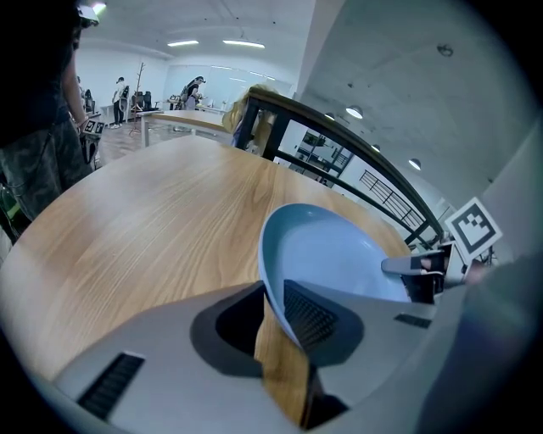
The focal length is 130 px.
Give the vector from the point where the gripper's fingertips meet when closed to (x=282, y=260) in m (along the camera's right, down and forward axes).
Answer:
(0.005, -0.001, 0.040)

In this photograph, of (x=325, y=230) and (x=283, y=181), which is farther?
(x=283, y=181)

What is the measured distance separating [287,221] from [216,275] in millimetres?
113

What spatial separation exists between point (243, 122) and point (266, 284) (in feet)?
2.140

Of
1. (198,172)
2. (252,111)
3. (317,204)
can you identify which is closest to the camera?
(198,172)

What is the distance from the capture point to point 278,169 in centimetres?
45.0

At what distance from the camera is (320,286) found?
0.477 ft

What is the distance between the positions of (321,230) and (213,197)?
0.633ft

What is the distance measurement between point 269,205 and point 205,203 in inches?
4.79

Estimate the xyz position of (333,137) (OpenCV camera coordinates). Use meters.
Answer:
(0.278, -0.360, 0.481)

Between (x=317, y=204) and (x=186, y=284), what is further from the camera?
(x=317, y=204)

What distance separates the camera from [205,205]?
194 mm

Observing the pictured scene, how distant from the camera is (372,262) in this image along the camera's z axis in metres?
0.179

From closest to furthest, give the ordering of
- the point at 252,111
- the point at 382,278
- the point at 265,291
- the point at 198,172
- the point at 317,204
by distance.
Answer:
the point at 265,291 < the point at 382,278 < the point at 198,172 < the point at 317,204 < the point at 252,111

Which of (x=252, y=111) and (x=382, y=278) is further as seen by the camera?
(x=252, y=111)

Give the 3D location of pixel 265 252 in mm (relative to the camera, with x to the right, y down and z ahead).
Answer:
(-6, 38, 139)

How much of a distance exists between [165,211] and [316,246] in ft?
0.748

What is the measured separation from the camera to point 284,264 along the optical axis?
5.85 inches

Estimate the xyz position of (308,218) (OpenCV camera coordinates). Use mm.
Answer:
(59, 0, 200)

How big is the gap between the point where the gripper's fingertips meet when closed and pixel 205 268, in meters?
0.083

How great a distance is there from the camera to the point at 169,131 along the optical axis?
2543mm

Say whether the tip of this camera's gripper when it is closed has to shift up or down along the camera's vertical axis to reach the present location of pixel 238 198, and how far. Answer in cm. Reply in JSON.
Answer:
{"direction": "up", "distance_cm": 9.1}

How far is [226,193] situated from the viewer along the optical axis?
23.5 centimetres

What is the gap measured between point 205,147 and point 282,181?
286 millimetres

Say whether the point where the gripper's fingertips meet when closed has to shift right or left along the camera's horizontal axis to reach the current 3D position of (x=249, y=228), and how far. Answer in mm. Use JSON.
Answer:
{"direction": "left", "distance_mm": 42}

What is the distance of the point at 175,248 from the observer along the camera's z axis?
127 millimetres

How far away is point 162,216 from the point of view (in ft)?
0.482
